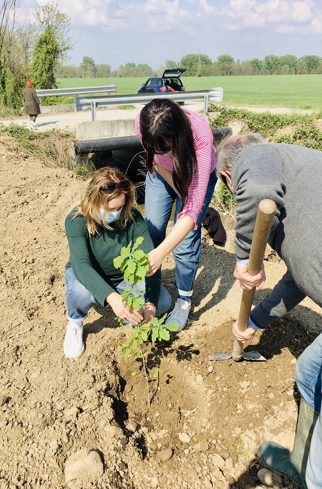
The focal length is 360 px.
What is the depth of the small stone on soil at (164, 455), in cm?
222.7
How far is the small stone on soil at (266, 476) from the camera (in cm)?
213.1
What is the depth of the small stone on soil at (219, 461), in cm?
221.7
